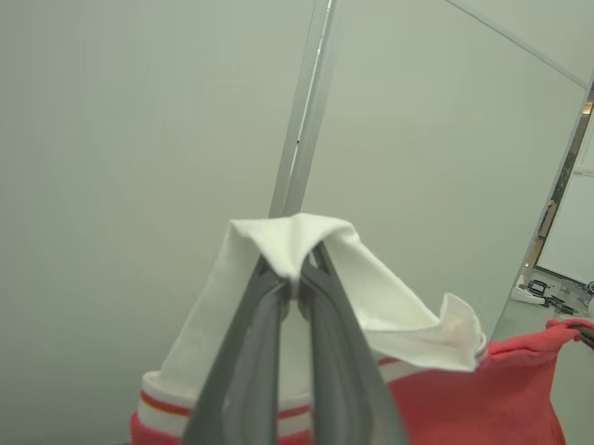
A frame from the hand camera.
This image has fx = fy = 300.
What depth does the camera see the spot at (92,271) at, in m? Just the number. 0.487
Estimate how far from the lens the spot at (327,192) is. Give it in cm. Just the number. 61.9
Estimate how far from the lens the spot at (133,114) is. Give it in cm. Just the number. 44.6
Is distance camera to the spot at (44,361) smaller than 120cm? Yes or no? Yes
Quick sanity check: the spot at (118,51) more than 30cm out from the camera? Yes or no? Yes
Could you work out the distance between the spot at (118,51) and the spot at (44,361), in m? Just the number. 0.536
